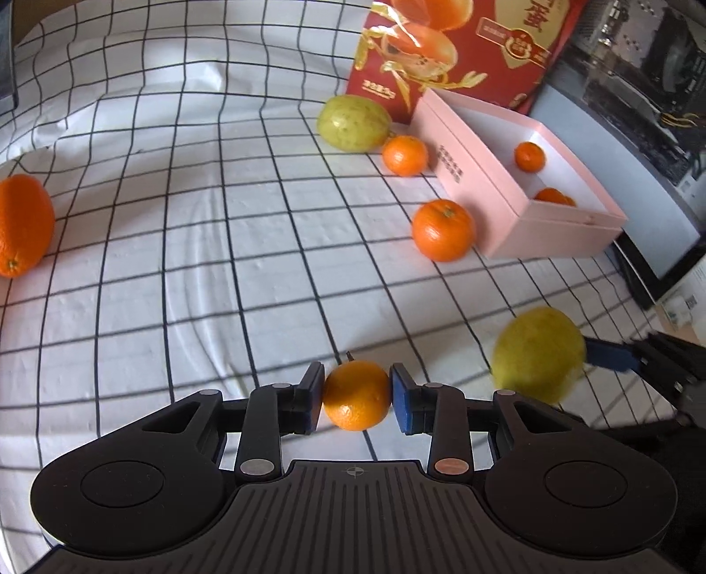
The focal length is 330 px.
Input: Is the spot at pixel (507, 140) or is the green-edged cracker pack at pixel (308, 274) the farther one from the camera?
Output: No green-edged cracker pack in view, so I can't say.
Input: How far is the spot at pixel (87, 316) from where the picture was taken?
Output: Looks like 0.156m.
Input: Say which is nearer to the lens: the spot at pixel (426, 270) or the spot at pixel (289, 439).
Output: Closer: the spot at pixel (289, 439)
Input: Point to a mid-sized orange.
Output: (443, 230)
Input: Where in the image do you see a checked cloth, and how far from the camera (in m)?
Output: (176, 230), 0.208m
